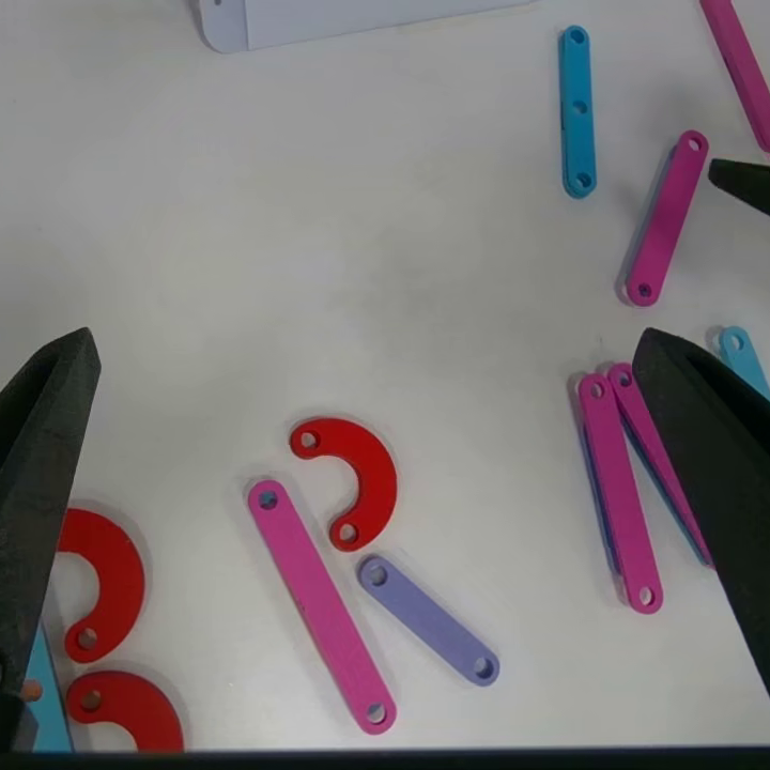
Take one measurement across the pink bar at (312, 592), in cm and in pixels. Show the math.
Physical size ≈ 13.2 cm
Endpoints: (257, 483), (383, 730)
Size in the image = sqrt((383 - 257)^2 + (730 - 483)^2) = 277 px
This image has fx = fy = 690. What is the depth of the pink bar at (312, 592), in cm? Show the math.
Depth = focal length * physical size / size in the image = 690 * 13.2 / 277 = 32.9 cm
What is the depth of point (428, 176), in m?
0.407
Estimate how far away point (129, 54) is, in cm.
39.2
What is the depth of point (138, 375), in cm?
34.9
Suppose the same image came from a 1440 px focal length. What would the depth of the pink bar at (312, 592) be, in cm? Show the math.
Depth = focal length * physical size / size in the image = 1440 * 13.2 / 277 = 68.6 cm
